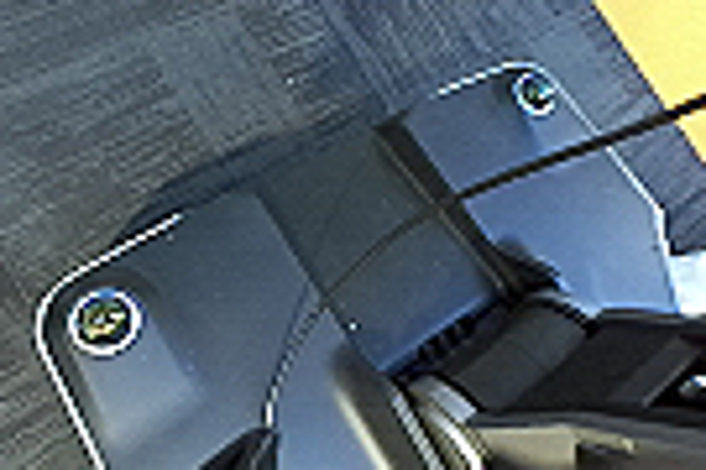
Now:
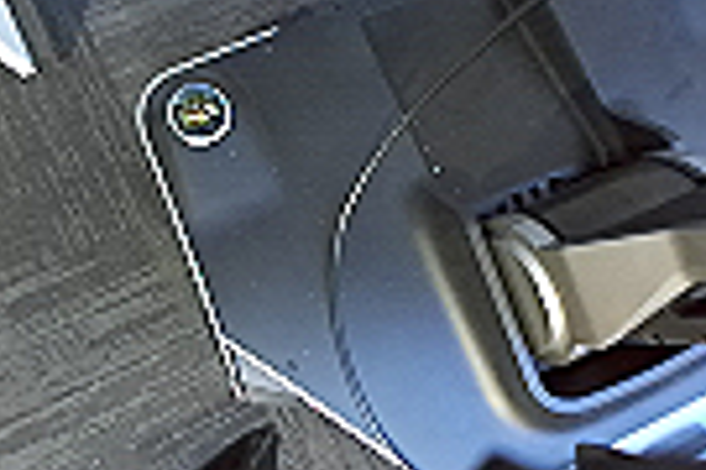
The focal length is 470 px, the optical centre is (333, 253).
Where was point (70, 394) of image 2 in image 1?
out of view
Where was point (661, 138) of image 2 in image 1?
[548, 278]
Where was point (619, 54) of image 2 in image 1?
[498, 197]
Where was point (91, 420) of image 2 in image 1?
out of view
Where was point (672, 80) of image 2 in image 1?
[546, 214]
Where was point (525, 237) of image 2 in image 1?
[447, 411]
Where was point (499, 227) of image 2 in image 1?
[419, 394]
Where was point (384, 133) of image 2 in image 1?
[298, 306]
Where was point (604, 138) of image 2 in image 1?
[499, 271]
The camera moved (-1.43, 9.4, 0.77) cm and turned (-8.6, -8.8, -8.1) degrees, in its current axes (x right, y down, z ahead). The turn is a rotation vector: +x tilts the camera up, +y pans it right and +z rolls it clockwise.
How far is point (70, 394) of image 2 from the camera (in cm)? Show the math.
Same point in image 1: out of view, so can't triangulate
Estimated depth ≈ 63.9 cm
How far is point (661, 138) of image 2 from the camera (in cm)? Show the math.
Same point in image 1: (548, 278)
Lens distortion: small
With the camera's turn undone = (548, 278) rotated by (8.6, 8.8, 8.1) degrees = (641, 245)
Shift in y = 245 − 138 = 107 px
Pixels from centre = 245 − 253 = -8 px
Depth = (focal length × move down − pixels from centre × move ahead) / shift = (470 × 9.4 − (-8) × 0.77) / 107 = (4418 − (-6.16)) / 107 = 4424.16 / 107 = 41.3 cm
